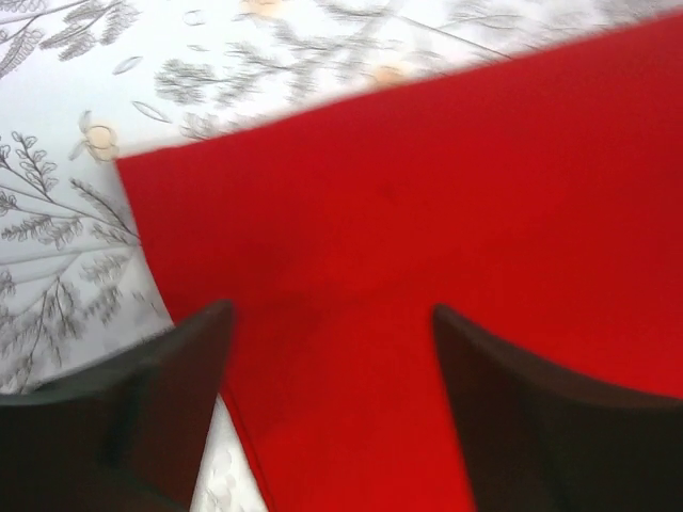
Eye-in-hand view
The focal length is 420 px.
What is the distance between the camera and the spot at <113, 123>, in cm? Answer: ~16.1 centimetres.
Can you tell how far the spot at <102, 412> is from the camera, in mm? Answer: ~67 millimetres.
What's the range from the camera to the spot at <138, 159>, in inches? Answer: ~6.5 inches.
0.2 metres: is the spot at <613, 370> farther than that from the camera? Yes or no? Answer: Yes.
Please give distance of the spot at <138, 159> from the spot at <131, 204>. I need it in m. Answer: ~0.018 metres.
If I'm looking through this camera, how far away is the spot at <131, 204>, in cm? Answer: ~16.8 centimetres.
